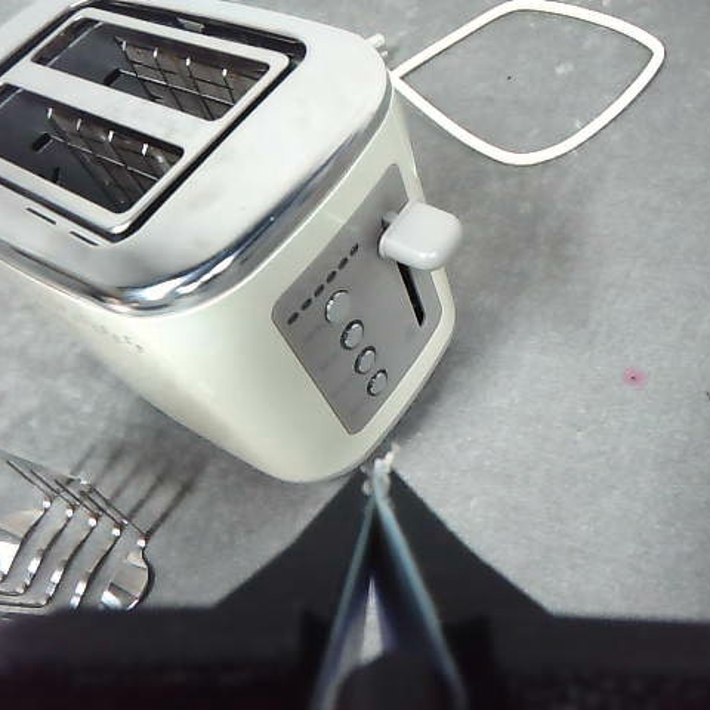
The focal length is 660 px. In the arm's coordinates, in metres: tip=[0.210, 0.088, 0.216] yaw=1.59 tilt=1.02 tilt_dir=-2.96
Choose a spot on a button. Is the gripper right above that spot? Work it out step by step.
Button: at (337, 308)
Going straight down, the gripper lands at: (495, 677)
Error right in the image ≈ -0.041 m
Error up in the image ≈ 0.116 m
Image right, in the arm's axes = (cos(yaw), sin(yaw)) = (cos(1.59), sin(1.59)) = (-0.019, 1.000)
Image up, in the arm's axes = (-sin(yaw), cos(yaw)) = (-1.000, -0.019)
Move = error right × image right + error up × image up = -0.041 × (-0.019, 1.000) + 0.116 × (-1.000, -0.019) = (-0.115, -0.043) m
Goal = tip + move = (0.210, 0.088) + (-0.115, -0.043) = (0.095, 0.045) m
Length of the move = √((-0.115)² + (-0.043)²) = 0.123 m
Lined up (within 0.02 m)? 0.123 ≥ 0.02, so no
